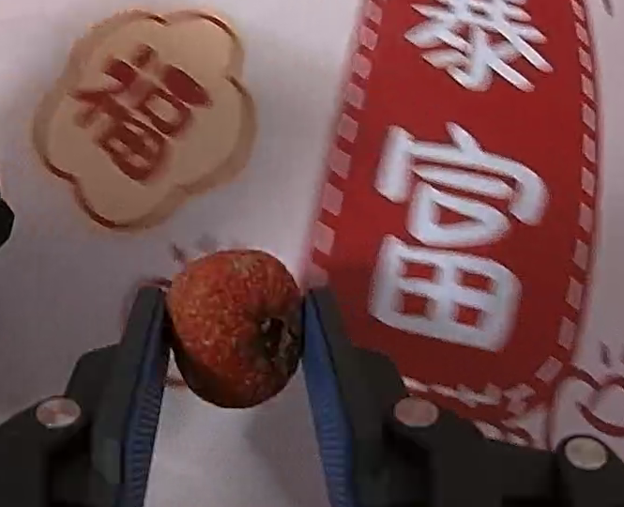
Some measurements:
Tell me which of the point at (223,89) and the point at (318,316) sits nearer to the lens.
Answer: the point at (318,316)
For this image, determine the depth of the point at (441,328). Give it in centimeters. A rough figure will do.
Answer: 17 cm
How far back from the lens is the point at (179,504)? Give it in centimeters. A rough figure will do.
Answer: 15 cm
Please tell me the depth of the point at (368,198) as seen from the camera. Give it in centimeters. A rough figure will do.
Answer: 18 cm
